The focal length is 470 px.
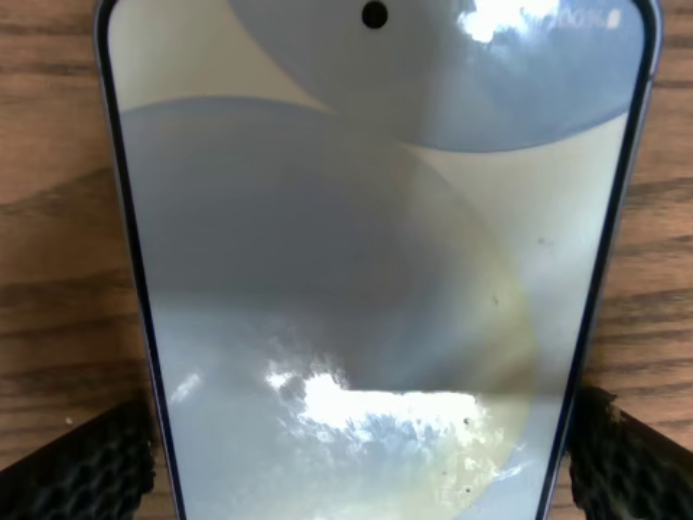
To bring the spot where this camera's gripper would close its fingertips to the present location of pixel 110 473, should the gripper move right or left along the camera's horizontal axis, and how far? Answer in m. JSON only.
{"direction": "left", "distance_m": 0.039}

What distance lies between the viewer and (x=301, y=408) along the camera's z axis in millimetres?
86

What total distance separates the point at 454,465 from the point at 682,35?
0.267ft

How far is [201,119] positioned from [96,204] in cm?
2.7

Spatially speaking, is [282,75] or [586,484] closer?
[282,75]

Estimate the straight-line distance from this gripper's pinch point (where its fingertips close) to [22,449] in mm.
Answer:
69

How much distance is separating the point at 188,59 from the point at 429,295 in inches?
1.98

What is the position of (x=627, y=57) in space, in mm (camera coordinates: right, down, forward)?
(38, -28, 64)

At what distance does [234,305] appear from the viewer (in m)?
0.078

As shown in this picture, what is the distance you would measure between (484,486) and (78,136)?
0.097 metres

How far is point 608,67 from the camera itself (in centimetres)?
6.4

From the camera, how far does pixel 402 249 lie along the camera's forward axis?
0.074 m

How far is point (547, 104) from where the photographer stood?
2.60 inches

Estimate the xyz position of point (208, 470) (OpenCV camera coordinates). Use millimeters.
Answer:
(-27, 41, 92)

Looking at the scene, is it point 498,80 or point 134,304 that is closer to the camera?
point 498,80

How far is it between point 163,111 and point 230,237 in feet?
0.067

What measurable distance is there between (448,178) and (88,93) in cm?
5.6

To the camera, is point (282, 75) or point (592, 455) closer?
point (282, 75)

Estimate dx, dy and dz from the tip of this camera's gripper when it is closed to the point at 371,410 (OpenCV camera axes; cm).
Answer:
(0.6, -0.6, -0.9)

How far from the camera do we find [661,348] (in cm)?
8.8

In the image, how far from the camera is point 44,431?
0.097 metres

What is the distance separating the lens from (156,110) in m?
0.066

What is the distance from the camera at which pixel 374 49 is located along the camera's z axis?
6.3cm

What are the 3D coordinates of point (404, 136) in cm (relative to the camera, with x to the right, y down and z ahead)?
(0.8, -1.8, 6.8)
